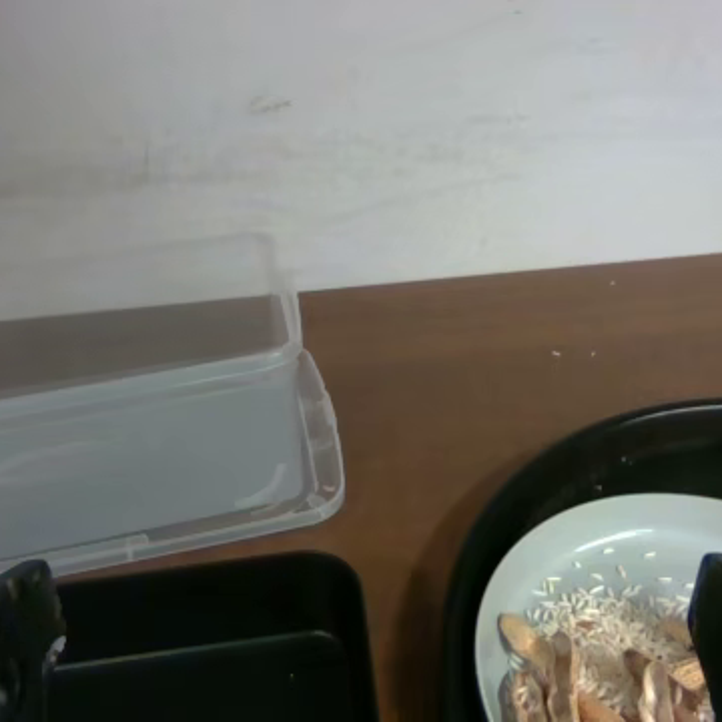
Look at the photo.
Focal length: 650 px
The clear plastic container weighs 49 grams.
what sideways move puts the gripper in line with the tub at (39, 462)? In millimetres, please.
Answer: 160 to the left
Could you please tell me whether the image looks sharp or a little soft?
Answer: The image looks a little soft, without much fine detail.
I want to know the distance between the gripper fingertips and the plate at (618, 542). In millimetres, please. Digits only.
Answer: 233
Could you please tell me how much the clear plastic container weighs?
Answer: The clear plastic container weighs 49 grams.
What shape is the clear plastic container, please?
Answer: Rectangular with rounded corners
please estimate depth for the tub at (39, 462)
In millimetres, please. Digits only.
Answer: 306
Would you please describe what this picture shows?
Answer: A brown wood-look surface against a whitish wall holds a clear plastic container, a black tray, and a white dish of rice-like grains and brown pods sitting in a larger black round container.
